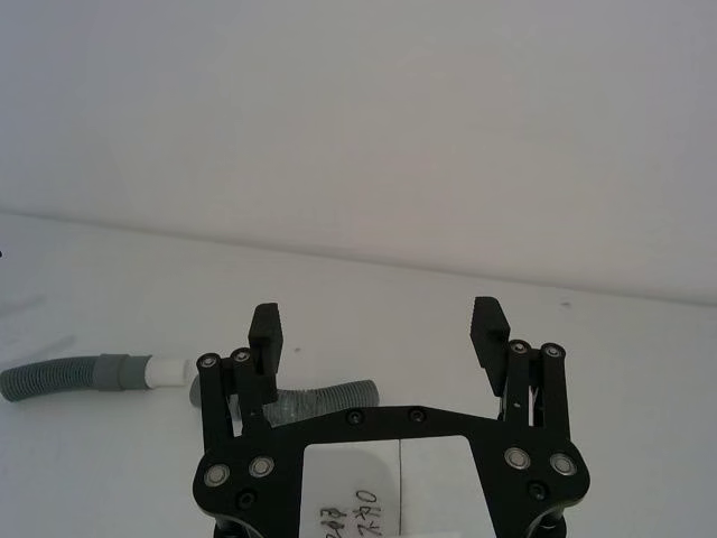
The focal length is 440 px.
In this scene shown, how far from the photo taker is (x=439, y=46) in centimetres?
37.0

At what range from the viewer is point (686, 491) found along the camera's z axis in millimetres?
301

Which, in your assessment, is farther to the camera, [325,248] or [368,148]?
[325,248]

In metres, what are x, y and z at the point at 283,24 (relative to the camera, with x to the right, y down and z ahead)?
(-0.067, -0.213, 0.381)

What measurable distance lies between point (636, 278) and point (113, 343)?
523 millimetres

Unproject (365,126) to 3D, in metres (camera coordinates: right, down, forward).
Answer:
(0.005, -0.139, 0.428)

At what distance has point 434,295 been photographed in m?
0.475

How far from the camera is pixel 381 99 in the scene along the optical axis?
409mm

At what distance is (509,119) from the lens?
393mm

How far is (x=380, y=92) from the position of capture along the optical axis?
1.330 feet

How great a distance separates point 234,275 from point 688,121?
451mm

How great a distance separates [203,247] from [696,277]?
54.3 cm

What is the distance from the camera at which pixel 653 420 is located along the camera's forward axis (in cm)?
34.9

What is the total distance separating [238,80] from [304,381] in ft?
0.946

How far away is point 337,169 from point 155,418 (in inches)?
11.15

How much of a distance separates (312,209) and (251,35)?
17.9cm

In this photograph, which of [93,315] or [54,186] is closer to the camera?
[93,315]

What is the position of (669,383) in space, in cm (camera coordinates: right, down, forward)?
(27.1, 10.1, 38.3)

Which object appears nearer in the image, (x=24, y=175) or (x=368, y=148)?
(x=368, y=148)

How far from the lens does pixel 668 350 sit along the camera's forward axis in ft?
1.370

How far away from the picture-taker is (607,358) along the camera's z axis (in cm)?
40.6
